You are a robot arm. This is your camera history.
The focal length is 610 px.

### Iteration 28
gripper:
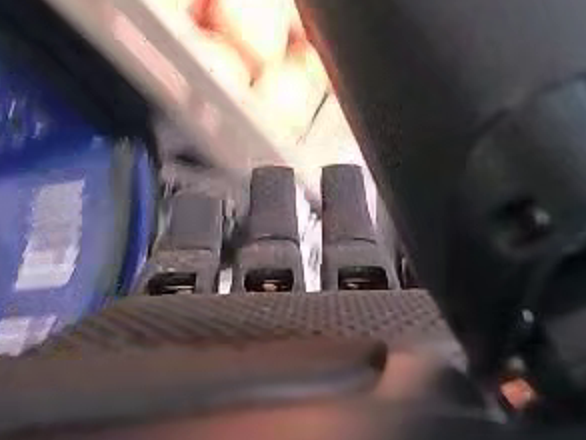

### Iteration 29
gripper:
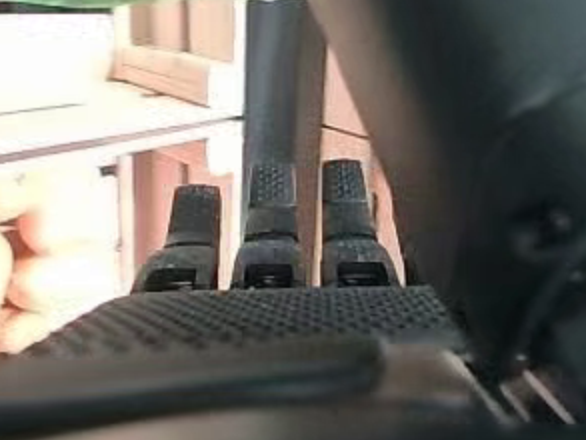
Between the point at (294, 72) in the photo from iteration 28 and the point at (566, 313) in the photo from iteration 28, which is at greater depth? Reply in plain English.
The point at (294, 72) in the photo from iteration 28 is more distant.
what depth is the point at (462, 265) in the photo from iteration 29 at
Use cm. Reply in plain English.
6.1 cm, roughly.
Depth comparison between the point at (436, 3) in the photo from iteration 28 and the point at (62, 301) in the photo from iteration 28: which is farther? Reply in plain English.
It would be the point at (62, 301) in the photo from iteration 28.
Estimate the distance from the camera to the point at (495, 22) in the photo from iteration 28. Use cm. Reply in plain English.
Somewhere near 5.3 cm.
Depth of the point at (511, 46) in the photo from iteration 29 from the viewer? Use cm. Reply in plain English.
Estimated at 5.2 cm.
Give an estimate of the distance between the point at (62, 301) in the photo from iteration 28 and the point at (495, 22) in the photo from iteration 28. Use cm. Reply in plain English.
roughly 46.8 cm
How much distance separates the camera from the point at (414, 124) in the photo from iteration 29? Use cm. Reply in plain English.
It's roughly 6.0 cm from the lens.
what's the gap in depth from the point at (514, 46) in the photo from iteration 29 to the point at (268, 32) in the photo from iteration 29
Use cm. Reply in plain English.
Approximately 36.2 cm.
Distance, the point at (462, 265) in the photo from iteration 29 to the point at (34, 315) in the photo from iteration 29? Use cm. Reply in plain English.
45.3 cm or so.
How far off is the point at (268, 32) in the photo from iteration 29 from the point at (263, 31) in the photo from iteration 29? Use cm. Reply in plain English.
The distance is about 0.4 cm.
